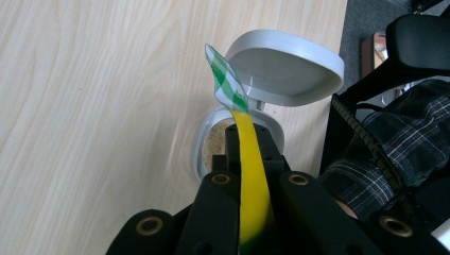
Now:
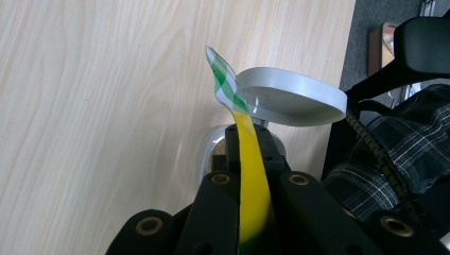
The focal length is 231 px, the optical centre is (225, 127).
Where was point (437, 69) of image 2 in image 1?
[428, 65]
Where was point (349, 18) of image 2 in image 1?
[342, 16]
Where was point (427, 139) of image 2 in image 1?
[419, 133]
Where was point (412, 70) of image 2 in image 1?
[405, 66]
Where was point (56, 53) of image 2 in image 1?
[50, 41]
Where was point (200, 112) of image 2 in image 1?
[195, 103]
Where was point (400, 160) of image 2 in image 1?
[394, 154]
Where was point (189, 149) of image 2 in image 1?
[184, 140]
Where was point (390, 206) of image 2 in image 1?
[385, 199]
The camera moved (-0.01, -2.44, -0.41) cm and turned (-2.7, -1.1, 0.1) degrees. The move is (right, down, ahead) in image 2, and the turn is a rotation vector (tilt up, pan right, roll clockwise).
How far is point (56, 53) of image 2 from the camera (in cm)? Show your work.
Same point in image 1: (50, 41)
Lens distortion: small
Corrected for the turn = (50, 41) rotated by (2.7, 1.1, -0.1) degrees = (54, 30)
Parallax in y = 30 − 53 = -23 px
Pixels from centre = 30 − 127 = -97 px
Depth = (focal length × move down − pixels from centre × move ahead) ÷ parallax = (231 × (-2.44) − (-97) × (-0.41)) ÷ (-23) = (-563.64 − 39.77) ÷ (-23) = -603.41 ÷ (-23) = 26.2 cm
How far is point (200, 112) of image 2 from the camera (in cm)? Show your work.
Same point in image 1: (195, 103)
Lens distortion: small
Corrected for the turn = (195, 103) rotated by (2.7, 1.1, -0.1) degrees = (199, 92)
Parallax in y = 92 − 112 = -20 px
Pixels from centre = 92 − 127 = -35 px
Depth = (focal length × move down − pixels from centre × move ahead) ÷ parallax = (231 × (-2.44) − (-35) × (-0.41)) ÷ (-20) = (-563.64 − 14.35) ÷ (-20) = -577.99 ÷ (-20) = 28.9 cm
